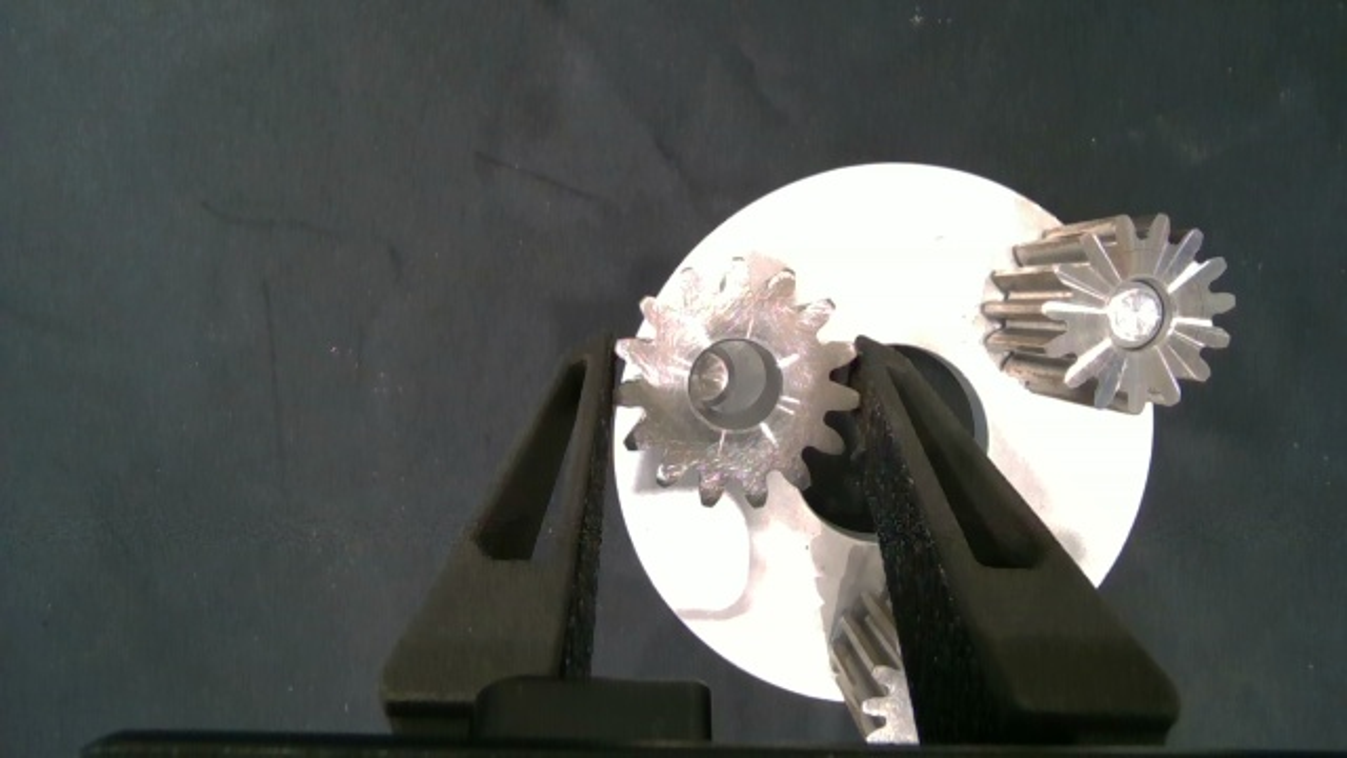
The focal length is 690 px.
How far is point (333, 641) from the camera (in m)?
0.18
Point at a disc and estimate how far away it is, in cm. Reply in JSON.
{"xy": [891, 232], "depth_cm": 16.6}
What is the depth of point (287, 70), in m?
0.16
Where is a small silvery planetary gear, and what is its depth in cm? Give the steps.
Location: (737, 392)
Opposite edges: (717, 282), (763, 504)
Apparent size = sqrt((763 - 717)^2 + (504 - 282)^2) = 227 px
Real size: about 3.8 cm
Depth = focal length * real size / apparent size = 690 * 3.8 / 227 = 11.6 cm
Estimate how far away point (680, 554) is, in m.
0.17
